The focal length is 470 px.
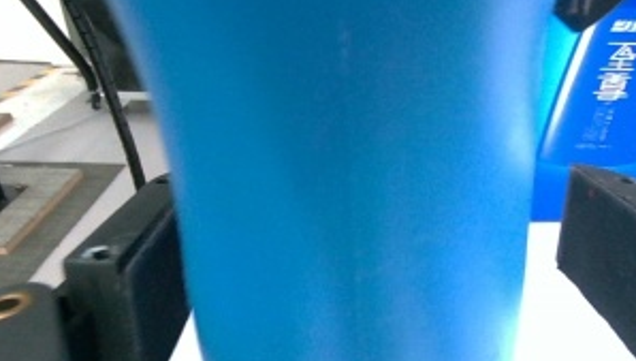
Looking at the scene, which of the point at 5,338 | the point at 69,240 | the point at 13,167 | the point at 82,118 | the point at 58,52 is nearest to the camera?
the point at 5,338

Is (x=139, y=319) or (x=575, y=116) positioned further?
(x=575, y=116)

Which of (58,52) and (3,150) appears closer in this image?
(3,150)

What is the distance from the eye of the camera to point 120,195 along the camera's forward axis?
1.556 metres

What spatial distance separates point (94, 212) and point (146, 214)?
154.6cm

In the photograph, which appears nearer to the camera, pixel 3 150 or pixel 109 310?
pixel 109 310

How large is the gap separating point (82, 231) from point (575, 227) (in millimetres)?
1503

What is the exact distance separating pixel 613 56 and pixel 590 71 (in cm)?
1.4

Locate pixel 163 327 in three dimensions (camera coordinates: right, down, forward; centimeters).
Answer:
(-2.5, 2.4, 7.7)

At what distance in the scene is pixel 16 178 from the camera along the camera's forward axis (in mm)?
1587

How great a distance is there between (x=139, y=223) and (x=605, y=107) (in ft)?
0.882

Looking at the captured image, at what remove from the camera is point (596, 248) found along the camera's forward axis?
88 mm

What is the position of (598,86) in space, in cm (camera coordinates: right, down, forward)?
(15.8, -5.3, 25.0)

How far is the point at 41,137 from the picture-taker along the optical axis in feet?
6.305

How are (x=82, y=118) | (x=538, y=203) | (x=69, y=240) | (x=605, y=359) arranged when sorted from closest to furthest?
1. (x=605, y=359)
2. (x=538, y=203)
3. (x=69, y=240)
4. (x=82, y=118)

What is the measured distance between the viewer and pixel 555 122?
0.263m

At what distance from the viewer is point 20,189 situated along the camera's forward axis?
1537 mm

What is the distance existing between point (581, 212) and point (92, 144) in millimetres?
2015

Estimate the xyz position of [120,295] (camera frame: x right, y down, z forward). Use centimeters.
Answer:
(-2.7, 1.6, 6.7)

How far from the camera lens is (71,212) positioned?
1476 mm

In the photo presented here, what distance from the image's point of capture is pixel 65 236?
138.4 cm

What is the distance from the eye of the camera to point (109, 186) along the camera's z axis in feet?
5.242
